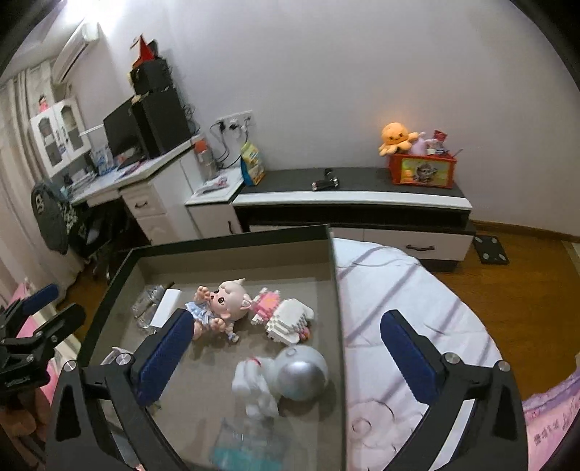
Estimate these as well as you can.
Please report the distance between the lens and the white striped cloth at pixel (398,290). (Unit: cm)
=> 21.6 cm.
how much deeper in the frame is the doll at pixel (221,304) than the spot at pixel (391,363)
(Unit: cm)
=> 4.3 cm.
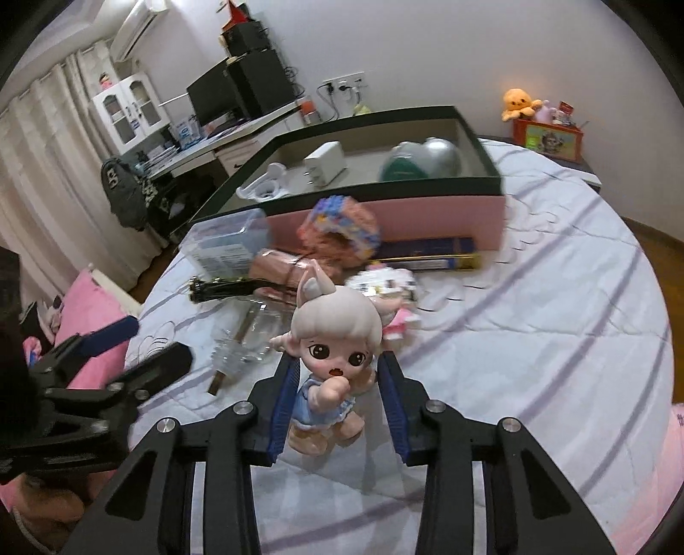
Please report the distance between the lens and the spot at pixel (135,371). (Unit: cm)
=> 9.4 cm.
